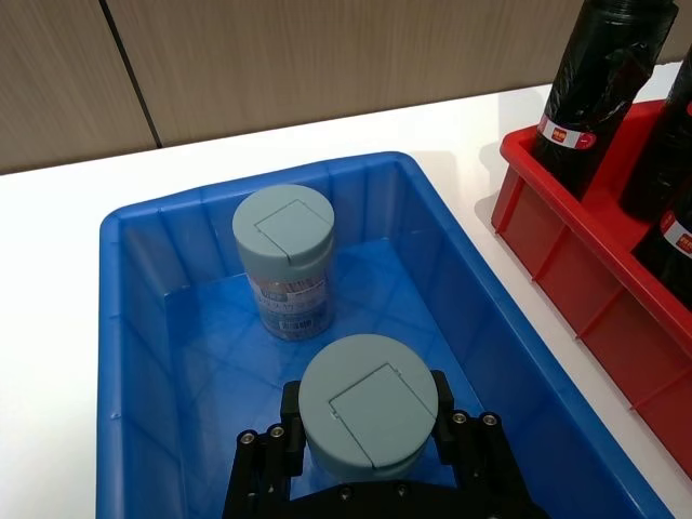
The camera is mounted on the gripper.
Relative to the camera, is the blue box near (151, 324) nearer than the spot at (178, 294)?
Yes
